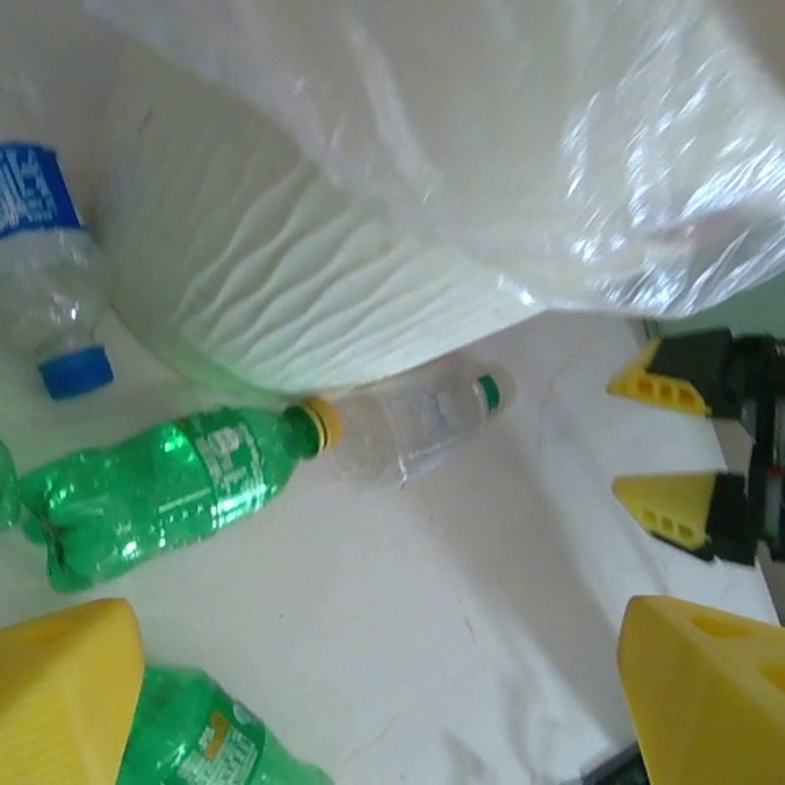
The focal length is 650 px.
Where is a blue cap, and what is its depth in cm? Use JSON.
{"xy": [71, 375], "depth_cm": 29.6}
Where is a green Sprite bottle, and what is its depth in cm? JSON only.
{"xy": [195, 736], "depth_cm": 25.2}
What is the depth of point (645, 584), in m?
0.551
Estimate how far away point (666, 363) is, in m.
0.341
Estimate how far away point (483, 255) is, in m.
0.197
